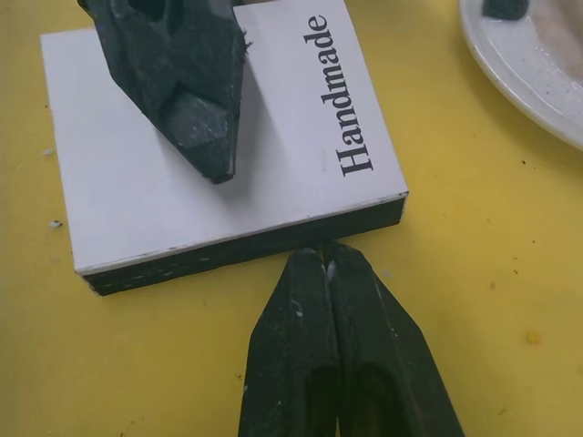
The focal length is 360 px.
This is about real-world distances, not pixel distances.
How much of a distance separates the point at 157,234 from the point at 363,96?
6.5cm

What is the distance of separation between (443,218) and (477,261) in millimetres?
15

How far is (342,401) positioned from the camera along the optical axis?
0.212ft

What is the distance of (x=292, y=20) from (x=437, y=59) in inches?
2.38

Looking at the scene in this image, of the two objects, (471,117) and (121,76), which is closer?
(121,76)

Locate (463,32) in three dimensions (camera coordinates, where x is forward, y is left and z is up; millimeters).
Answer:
(123, -61, 65)

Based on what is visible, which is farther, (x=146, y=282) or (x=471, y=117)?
(x=471, y=117)

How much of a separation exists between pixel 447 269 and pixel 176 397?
0.078m

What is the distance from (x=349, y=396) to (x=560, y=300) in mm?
72

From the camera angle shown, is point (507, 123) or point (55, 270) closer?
point (55, 270)

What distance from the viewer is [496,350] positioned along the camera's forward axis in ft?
0.296

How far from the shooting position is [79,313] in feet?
0.301

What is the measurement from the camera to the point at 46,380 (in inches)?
3.36

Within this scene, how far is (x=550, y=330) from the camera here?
93mm

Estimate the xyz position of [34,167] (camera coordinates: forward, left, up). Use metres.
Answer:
(0.108, 0.079, 0.015)

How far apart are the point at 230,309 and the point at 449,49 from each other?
0.121m

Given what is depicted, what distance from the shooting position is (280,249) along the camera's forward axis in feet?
0.317

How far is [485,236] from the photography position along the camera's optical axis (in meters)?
0.103

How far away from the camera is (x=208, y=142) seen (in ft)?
0.229

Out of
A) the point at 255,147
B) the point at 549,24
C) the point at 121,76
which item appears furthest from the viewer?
the point at 549,24

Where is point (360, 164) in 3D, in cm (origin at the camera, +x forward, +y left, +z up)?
(9.2, -1.8, 1.4)

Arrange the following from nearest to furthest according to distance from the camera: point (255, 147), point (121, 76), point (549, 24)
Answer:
1. point (121, 76)
2. point (255, 147)
3. point (549, 24)

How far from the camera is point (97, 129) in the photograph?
9.0 centimetres
